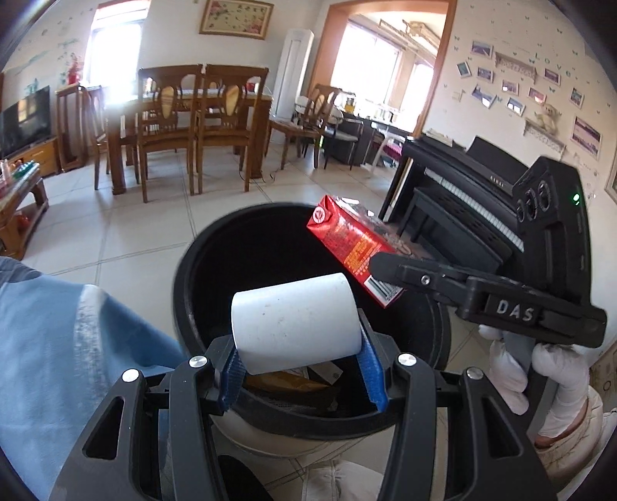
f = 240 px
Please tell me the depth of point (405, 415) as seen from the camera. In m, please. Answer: 0.049 metres
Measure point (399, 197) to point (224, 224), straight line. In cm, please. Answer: 188.6 centimetres
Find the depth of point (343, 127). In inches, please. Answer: 104.4 inches
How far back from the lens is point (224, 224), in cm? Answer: 24.4 centimetres
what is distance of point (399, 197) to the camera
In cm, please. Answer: 183.7 centimetres
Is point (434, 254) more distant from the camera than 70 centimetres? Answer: Yes
